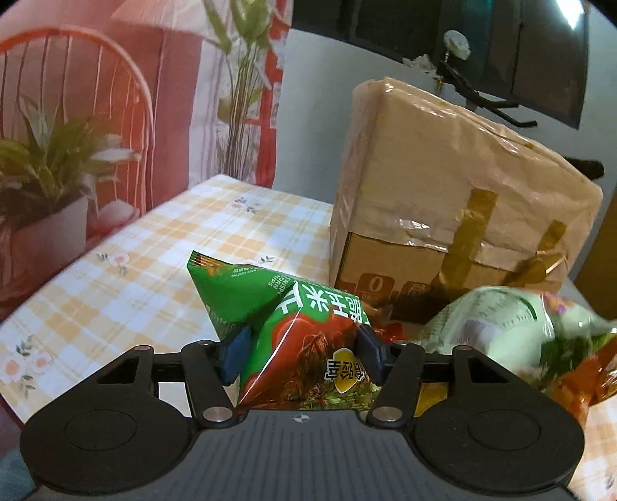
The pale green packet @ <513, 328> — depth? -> 0.131 m.
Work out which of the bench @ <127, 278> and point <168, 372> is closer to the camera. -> Point <168, 372>.
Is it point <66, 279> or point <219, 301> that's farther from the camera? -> Point <66, 279>.
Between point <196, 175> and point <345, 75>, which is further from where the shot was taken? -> Point <345, 75>.
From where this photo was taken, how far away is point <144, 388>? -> 0.066 m.
